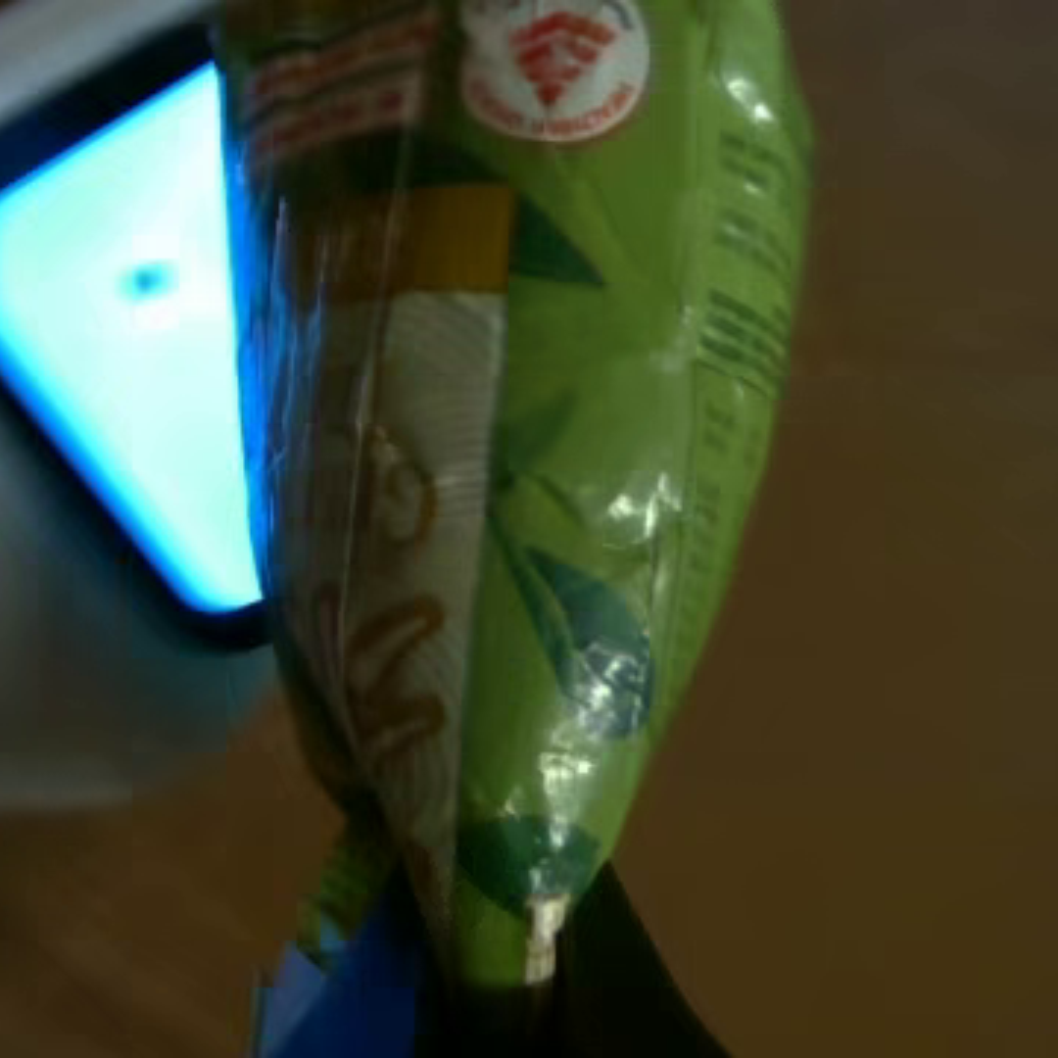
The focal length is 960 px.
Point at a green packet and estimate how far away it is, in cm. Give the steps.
Location: (518, 163)
Opposite edges: (257, 493), (753, 493)
Size in pixels = 753 - 257 = 496 px
Actual size ~ 3.8 cm
Distance = focal length * actual size / size in pixels = 960 * 3.8 / 496 = 7.4 cm
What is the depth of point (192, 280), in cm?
10.9
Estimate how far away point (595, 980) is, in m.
0.063
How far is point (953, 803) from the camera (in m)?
0.309
